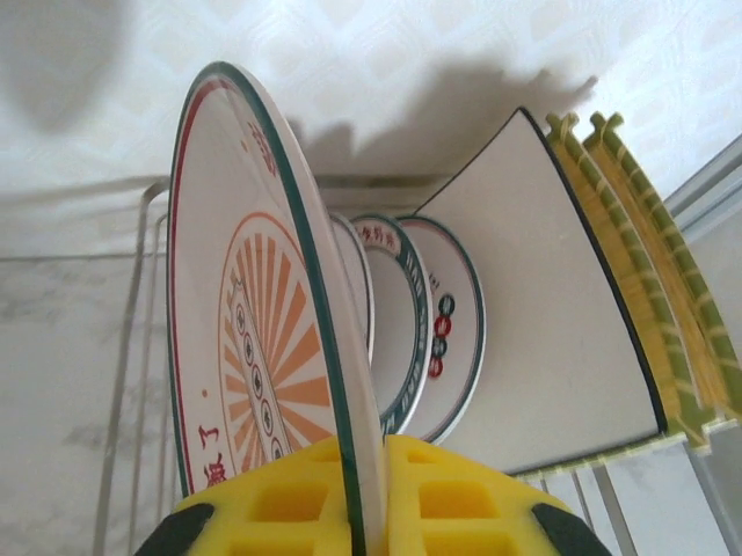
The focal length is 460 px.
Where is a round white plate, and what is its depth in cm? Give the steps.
Location: (457, 356)
Edge pixels: (440, 225), (447, 433)
Size in the image = √((447 − 440)² + (433 − 225)²) = 208 px
Physical size ≈ 13.9 cm
Depth = focal length × physical size / size in the image = 460 × 13.9 / 208 = 30.7 cm
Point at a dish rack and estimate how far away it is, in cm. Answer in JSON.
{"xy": [140, 483], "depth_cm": 35.5}
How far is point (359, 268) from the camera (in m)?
0.28
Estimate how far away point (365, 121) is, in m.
0.34
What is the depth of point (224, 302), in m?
0.19
